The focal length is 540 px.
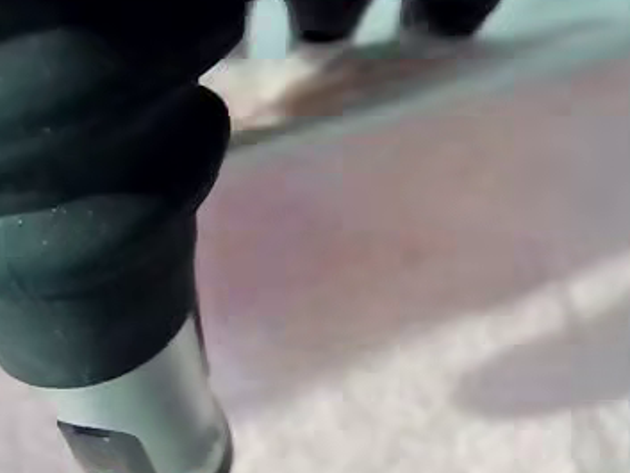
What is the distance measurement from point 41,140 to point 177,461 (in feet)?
0.19

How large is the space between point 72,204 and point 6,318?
0.02 metres

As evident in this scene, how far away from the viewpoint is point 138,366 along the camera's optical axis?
2.72 inches

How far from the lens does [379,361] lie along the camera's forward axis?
0.20 m

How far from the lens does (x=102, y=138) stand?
0.05 meters

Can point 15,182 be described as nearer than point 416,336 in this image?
Yes

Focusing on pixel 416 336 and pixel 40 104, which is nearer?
pixel 40 104

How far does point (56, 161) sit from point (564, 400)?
24.0 cm

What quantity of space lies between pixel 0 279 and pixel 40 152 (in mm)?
15

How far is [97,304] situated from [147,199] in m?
0.01

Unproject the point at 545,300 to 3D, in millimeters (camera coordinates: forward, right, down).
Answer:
(223, 90, 25)

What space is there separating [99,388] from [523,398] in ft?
0.66

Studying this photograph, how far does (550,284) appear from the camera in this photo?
223 millimetres

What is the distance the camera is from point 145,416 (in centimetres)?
7.5

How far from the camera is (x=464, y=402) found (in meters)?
0.21

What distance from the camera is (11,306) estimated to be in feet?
0.19

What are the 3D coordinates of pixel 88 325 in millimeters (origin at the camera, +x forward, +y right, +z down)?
(62, -27, 11)

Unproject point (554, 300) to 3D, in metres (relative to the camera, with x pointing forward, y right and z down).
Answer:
(0.225, 0.094, 0.025)

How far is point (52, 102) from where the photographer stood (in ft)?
0.16

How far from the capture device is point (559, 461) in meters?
0.24
